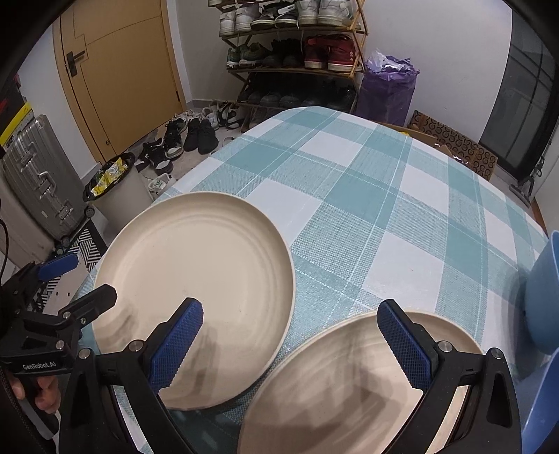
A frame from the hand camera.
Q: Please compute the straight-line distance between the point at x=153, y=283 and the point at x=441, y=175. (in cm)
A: Approximately 40.8 cm.
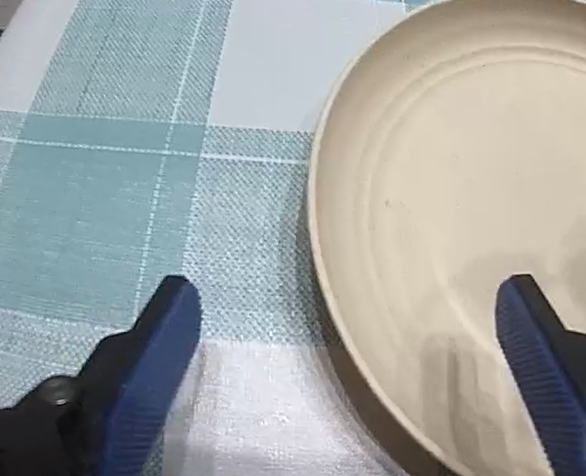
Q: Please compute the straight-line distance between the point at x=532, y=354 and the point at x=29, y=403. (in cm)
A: Approximately 9.1 cm.
